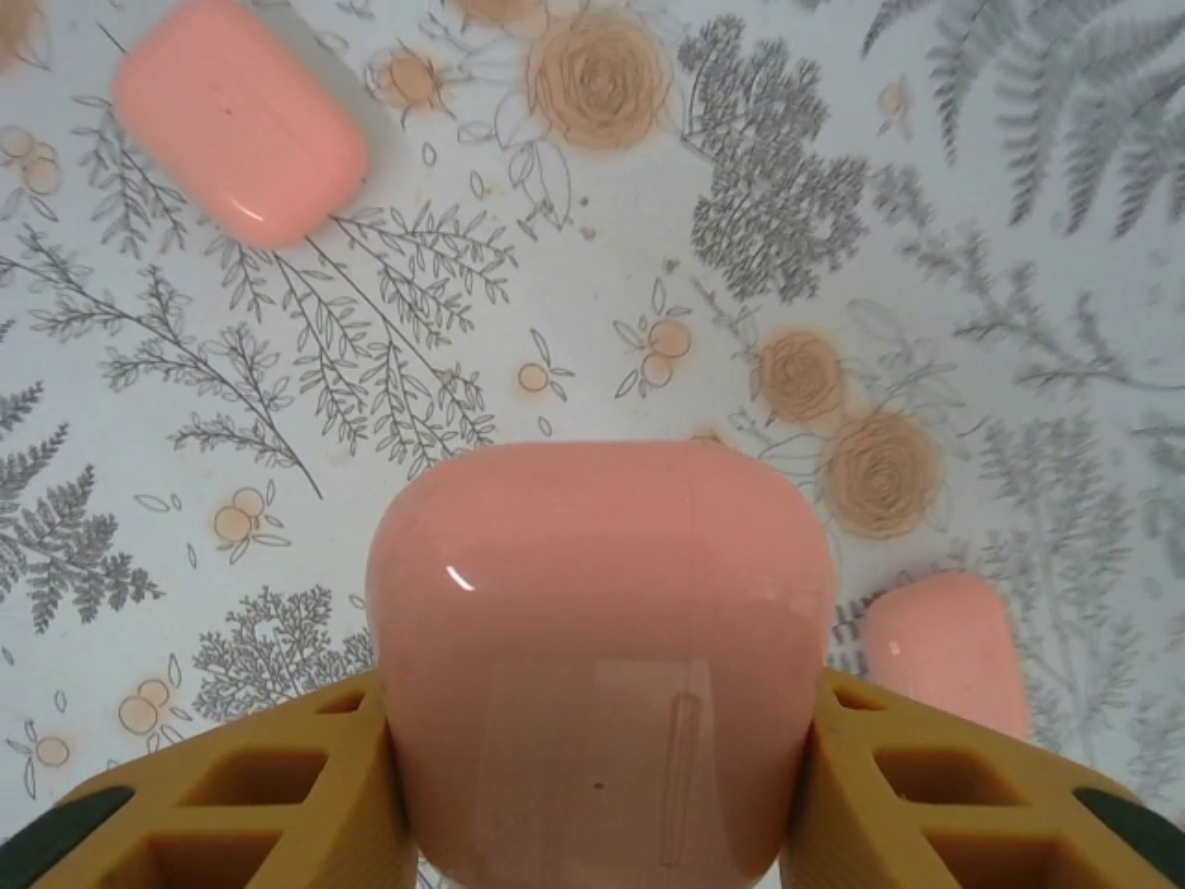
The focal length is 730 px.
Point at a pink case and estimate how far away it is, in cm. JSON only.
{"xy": [939, 647], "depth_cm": 21.2}
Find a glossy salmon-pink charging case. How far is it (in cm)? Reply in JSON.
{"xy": [215, 100], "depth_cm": 18.0}
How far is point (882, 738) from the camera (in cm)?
7.2
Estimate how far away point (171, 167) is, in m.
0.184
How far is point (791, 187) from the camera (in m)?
0.221
